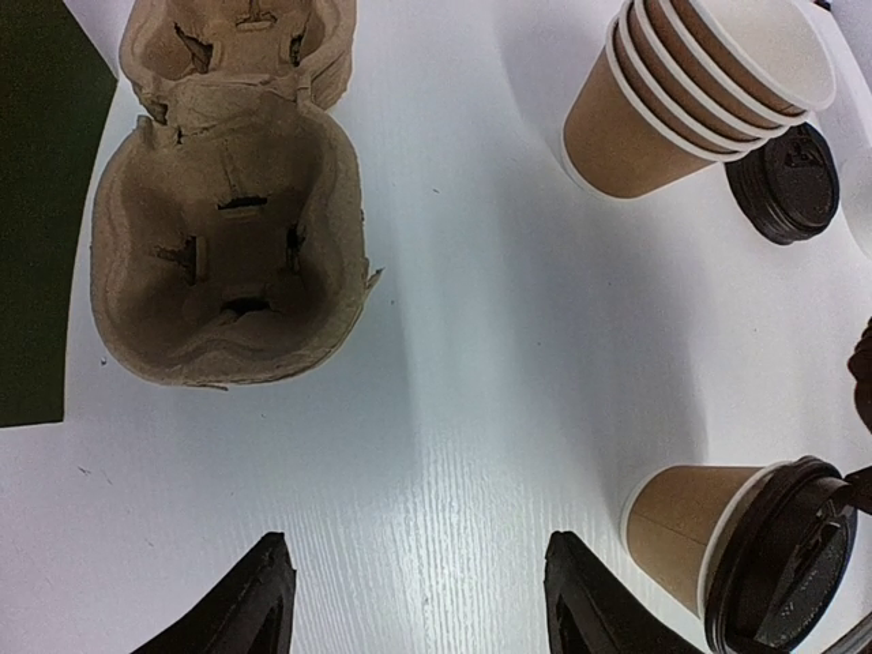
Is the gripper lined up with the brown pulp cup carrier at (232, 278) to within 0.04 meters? no
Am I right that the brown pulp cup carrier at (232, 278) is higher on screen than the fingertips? yes
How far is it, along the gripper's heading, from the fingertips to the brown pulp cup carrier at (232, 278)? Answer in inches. 4.5 inches
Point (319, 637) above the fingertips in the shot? no
